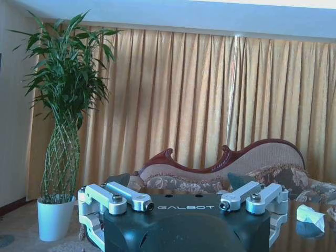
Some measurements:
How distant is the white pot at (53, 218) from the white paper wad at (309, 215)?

1.97 meters

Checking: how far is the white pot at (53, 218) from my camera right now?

1.84 meters

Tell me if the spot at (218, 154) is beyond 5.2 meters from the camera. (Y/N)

N

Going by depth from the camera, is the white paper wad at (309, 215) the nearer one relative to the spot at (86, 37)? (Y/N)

Y

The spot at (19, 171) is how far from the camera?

2.50 meters

